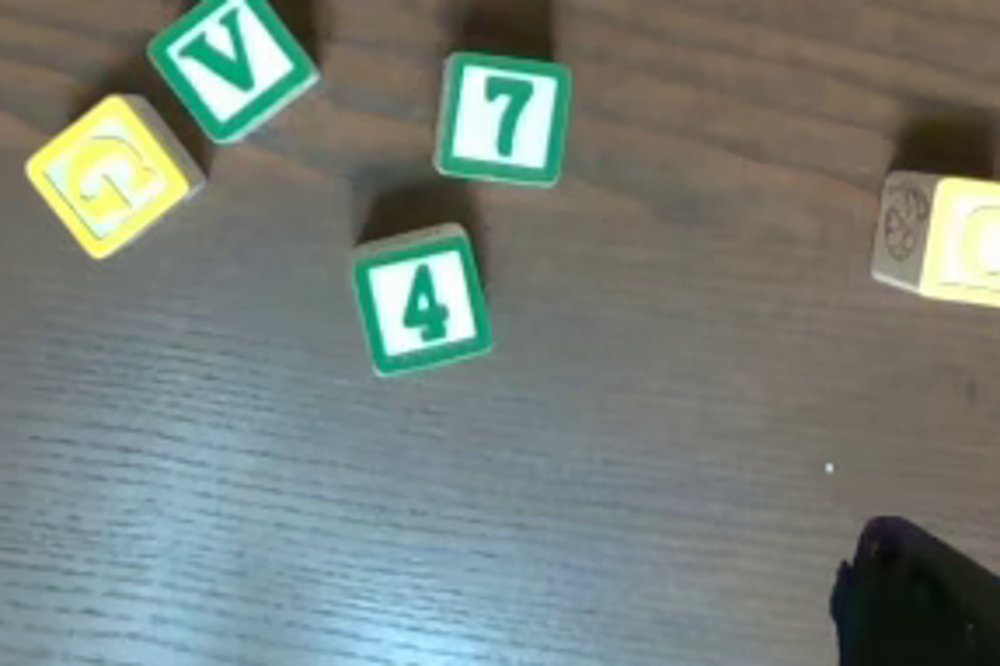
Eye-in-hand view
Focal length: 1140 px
Would you say the yellow cube at 113,176 is wider than 1 centimeter? Write 1 for yes and 0 for no.
1
Would you say the green cube at 228,57 is wider than 1 centimeter? Write 1 for yes and 0 for no.
1
Checking: how far is the green cube at 228,57 from the yellow cube at 113,176 in centimeters? Leave out the unit.
4.0
Estimate depth: the yellow cube at 113,176. I need it in centimeters. Leave out the unit.
27.7
